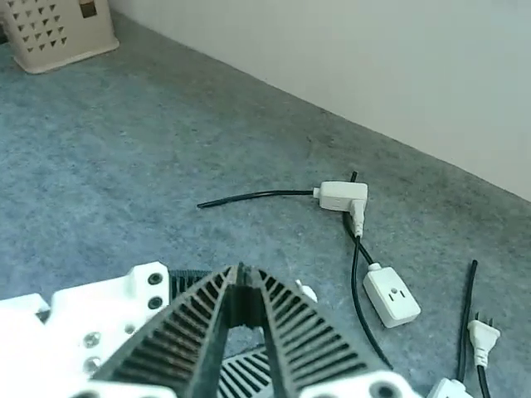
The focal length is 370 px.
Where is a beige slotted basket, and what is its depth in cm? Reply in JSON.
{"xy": [58, 28], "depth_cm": 52.7}
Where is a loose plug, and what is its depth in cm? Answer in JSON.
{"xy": [483, 336], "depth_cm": 31.5}
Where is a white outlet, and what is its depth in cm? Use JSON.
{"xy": [342, 195], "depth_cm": 38.8}
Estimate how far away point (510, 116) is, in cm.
42.1
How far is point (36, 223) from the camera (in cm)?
36.9
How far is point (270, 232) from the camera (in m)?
0.383
